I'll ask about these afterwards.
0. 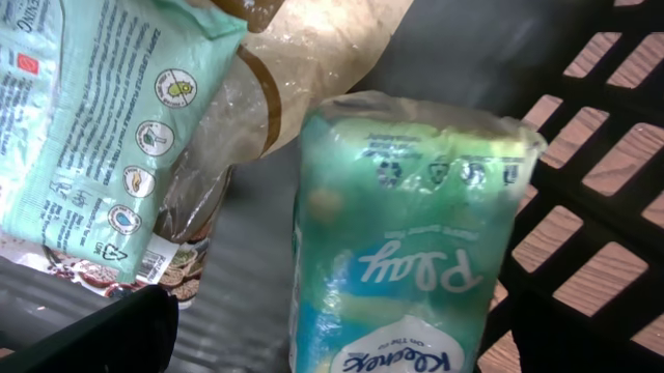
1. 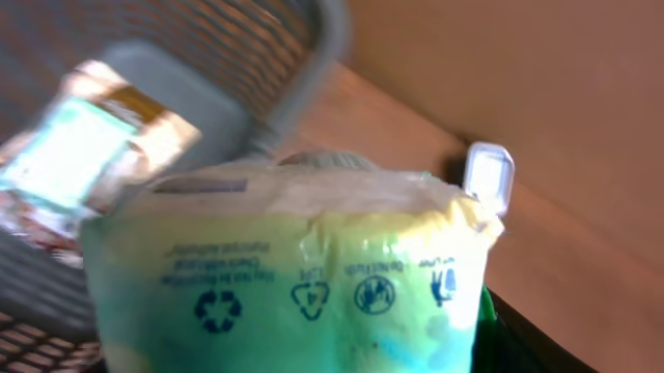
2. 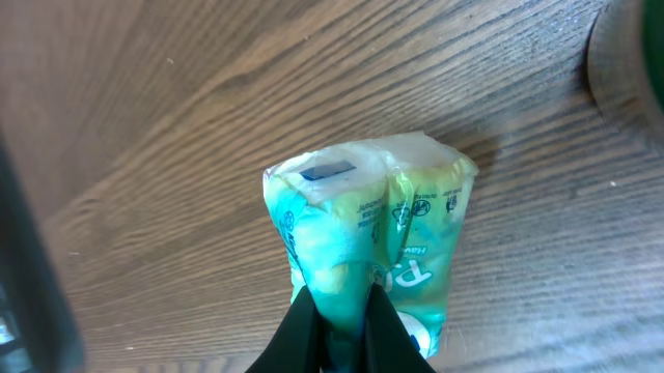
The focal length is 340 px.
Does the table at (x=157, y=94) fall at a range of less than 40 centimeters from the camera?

yes

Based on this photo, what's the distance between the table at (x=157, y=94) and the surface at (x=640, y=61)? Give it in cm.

23.5 centimeters

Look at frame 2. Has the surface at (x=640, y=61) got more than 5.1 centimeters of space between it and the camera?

yes

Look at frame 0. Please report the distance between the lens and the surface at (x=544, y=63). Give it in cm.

19.5 centimeters

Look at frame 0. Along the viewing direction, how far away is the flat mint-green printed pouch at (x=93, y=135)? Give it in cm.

13.6 centimeters

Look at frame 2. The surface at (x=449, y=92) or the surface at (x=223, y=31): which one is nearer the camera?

the surface at (x=449, y=92)

